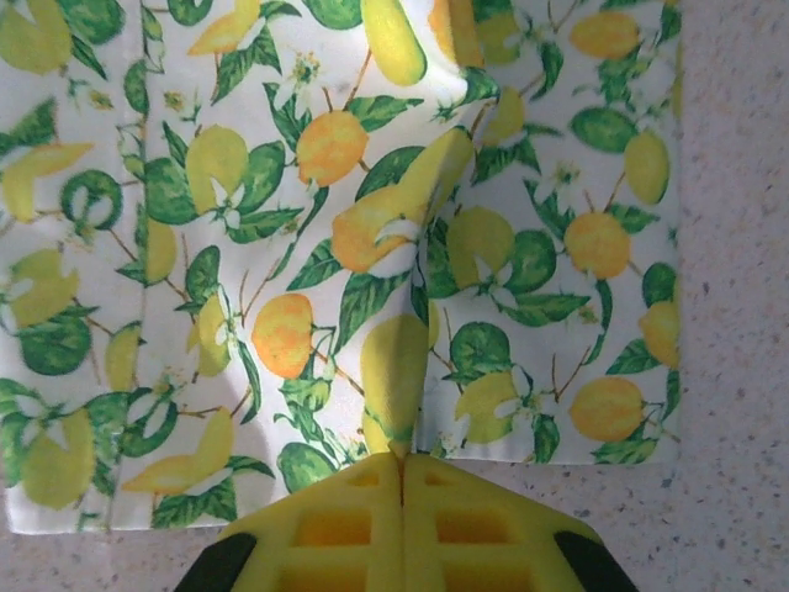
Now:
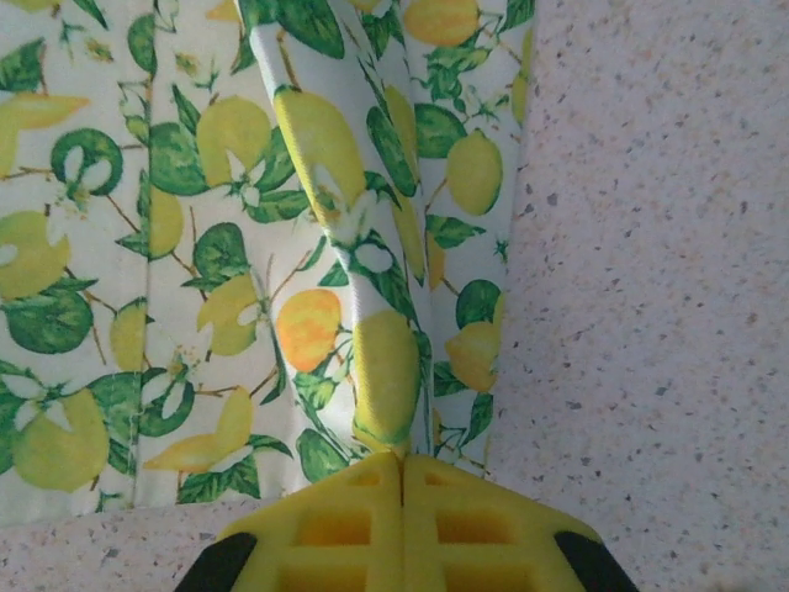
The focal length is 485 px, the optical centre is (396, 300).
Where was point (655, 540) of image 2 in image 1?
out of view
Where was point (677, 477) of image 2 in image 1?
[704, 569]
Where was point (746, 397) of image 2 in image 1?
[754, 474]
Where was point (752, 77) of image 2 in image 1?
[684, 167]
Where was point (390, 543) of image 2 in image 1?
on the gripper
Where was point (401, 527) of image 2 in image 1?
on the gripper
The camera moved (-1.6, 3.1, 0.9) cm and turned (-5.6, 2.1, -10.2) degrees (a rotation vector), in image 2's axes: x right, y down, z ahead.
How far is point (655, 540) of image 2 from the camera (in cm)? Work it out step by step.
In image 1: out of view, so can't triangulate
Depth by eye ≈ 17.2 cm
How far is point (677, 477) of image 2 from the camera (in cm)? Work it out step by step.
In image 1: (704, 569)
Lens distortion: small
With the camera's turn undone = (704, 569) rotated by (5.6, -2.1, 10.2) degrees = (621, 550)
Parallax in y = 550 − 477 = 73 px
Pixels from centre = 550 − 300 = 250 px
Depth = (focal length × move down − pixels from centre × move ahead) / parallax = (485 × 3.1 − 250 × 0.9) / 73 = (1503.5 − 225) / 73 = 1278.5 / 73 = 17.5 cm
